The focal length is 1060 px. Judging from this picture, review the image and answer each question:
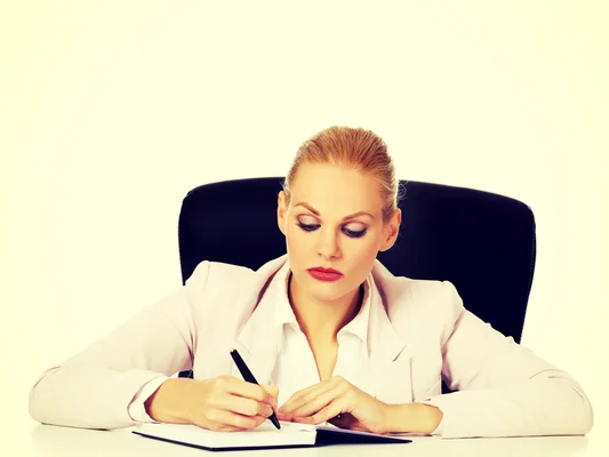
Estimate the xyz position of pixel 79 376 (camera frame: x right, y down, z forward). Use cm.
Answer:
(-54, 36, 257)

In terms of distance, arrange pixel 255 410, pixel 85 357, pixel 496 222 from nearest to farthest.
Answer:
pixel 255 410 < pixel 85 357 < pixel 496 222

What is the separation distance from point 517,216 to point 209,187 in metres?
0.96

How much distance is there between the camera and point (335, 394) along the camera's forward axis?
2.38 meters

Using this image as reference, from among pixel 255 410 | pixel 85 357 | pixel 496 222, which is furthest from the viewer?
pixel 496 222

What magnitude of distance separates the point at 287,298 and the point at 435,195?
0.68 m

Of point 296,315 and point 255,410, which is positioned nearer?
point 255,410

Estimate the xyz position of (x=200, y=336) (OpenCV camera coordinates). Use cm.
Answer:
(-29, 30, 295)

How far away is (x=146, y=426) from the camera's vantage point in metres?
2.32

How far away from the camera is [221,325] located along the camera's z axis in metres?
2.93

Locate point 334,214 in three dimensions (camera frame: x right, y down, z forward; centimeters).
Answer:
(8, -4, 269)

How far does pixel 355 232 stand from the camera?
2705mm

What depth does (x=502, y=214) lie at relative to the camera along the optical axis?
10.8ft

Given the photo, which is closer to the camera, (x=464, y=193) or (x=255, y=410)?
(x=255, y=410)

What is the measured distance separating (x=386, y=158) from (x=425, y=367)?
584 mm

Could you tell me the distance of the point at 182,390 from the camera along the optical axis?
7.88ft

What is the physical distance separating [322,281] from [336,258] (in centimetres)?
7

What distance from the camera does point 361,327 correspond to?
2.89 meters

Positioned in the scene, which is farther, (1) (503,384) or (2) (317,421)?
(1) (503,384)

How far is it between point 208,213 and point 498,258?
904 millimetres

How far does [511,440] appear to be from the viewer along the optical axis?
2.47m

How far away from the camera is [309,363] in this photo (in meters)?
2.89

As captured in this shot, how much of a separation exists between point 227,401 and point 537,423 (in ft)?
2.58
